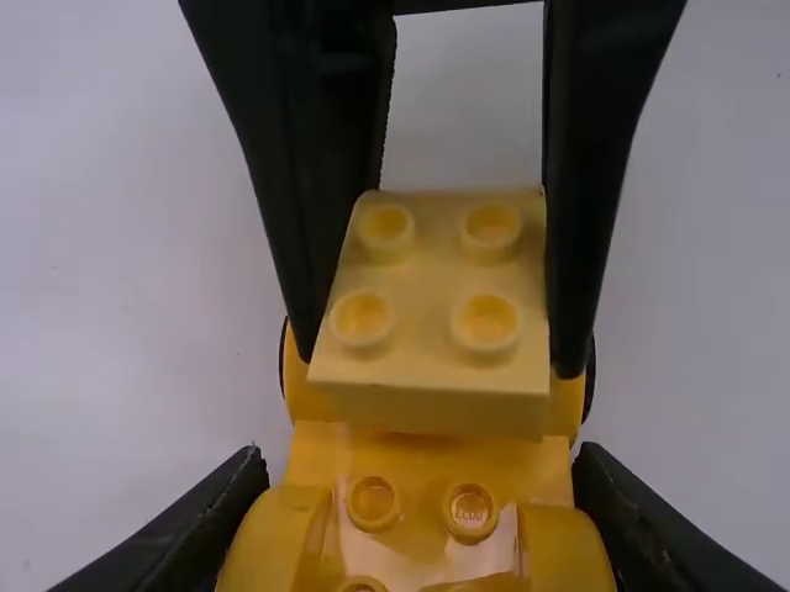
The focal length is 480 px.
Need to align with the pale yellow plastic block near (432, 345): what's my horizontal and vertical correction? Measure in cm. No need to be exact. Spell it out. right by zero centimetres and up by three centimetres
